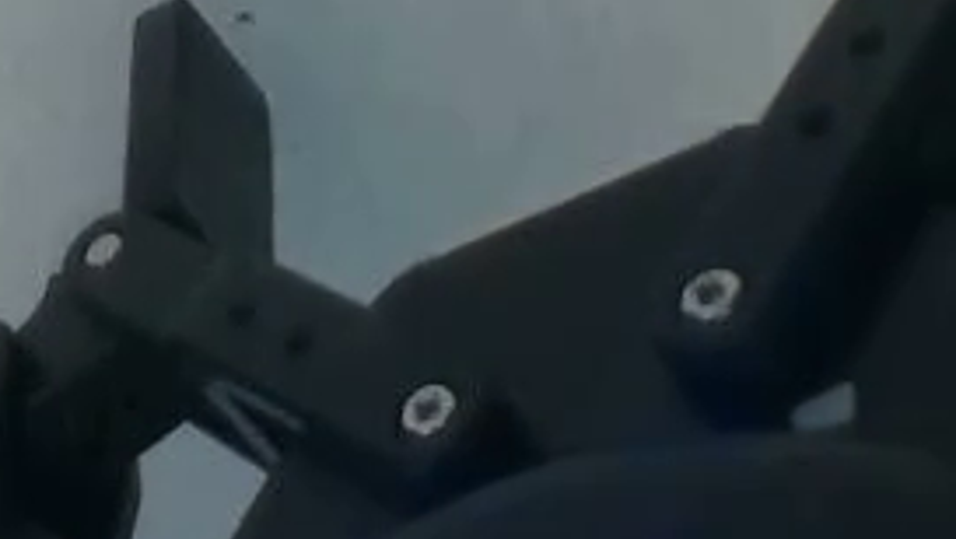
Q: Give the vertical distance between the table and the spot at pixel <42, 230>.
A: 0.0 centimetres
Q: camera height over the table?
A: 30.4 centimetres
